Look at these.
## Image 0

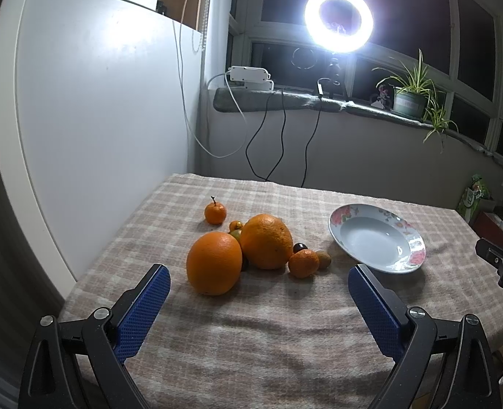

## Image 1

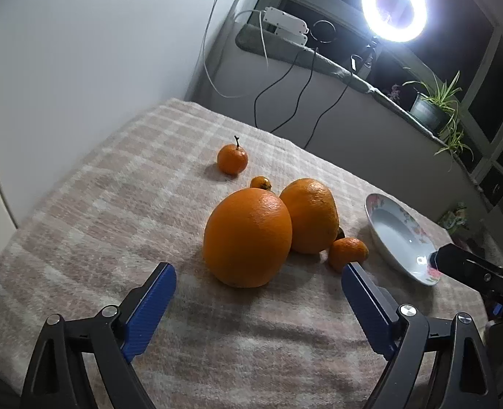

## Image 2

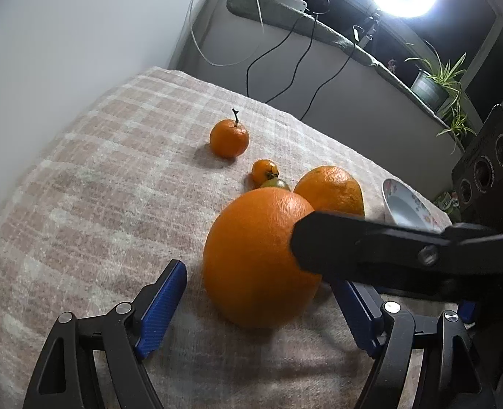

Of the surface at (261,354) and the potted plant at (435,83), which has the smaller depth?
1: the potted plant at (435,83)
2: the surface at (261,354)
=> 2
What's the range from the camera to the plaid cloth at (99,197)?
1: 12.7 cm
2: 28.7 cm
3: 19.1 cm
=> 1
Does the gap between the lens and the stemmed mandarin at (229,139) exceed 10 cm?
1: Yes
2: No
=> 1
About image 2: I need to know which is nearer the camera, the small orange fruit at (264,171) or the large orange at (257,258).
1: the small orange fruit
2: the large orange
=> 2
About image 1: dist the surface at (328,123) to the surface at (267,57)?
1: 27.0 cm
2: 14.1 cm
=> 1
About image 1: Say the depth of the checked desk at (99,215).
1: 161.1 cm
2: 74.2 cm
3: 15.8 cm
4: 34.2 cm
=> 3
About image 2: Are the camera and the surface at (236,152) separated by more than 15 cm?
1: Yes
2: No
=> 1
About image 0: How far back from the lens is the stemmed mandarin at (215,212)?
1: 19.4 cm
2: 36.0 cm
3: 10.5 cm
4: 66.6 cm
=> 2
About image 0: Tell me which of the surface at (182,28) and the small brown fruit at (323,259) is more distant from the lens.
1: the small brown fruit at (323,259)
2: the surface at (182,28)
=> 2
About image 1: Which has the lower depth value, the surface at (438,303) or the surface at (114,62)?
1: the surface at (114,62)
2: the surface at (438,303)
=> 1
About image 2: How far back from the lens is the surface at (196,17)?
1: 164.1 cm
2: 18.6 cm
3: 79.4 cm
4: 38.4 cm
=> 4
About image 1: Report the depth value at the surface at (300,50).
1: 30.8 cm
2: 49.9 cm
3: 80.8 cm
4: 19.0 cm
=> 2
